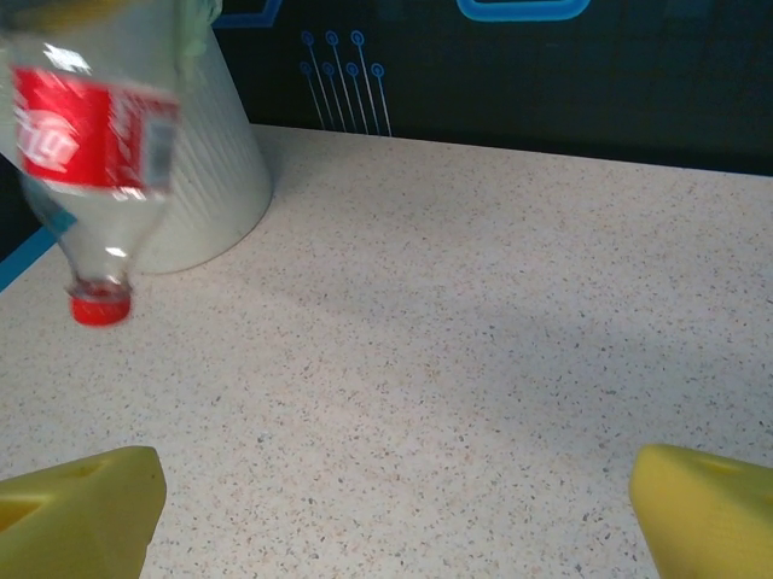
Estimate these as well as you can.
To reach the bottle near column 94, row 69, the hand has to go left.
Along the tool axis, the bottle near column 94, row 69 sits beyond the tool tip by 15.8 cm.
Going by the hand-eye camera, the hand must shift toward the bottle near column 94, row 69 up.
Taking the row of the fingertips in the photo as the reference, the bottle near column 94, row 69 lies above it.
